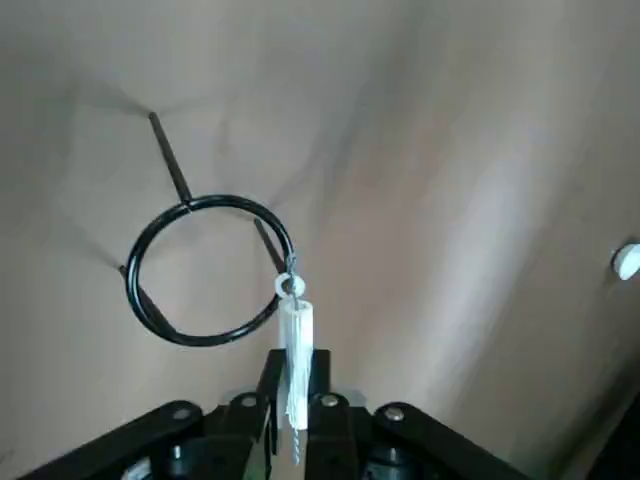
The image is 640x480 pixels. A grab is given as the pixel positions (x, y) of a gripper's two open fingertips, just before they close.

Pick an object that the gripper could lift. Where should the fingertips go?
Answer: [[127, 305], [229, 170]]

